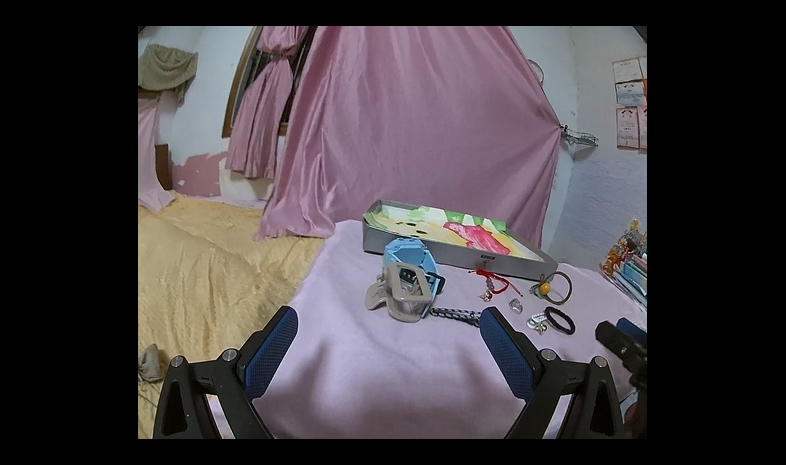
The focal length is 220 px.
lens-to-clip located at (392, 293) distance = 184 millimetres
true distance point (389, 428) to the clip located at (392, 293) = 114 millimetres
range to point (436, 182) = 1109 millimetres
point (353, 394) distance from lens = 108 millimetres
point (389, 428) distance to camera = 88 millimetres
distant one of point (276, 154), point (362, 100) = point (276, 154)
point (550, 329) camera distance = 198 millimetres
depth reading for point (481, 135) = 1052 millimetres
